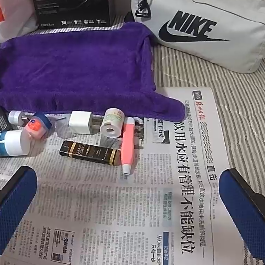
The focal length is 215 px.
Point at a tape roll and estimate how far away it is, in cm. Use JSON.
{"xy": [112, 123], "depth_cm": 28.2}
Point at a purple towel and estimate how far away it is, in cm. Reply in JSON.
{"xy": [68, 69], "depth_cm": 40.8}
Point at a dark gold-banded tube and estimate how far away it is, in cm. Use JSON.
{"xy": [89, 148], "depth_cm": 27.6}
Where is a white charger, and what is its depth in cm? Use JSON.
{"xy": [78, 123], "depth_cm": 29.0}
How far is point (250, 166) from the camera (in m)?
0.254
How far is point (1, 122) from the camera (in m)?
0.308
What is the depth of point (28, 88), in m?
0.374
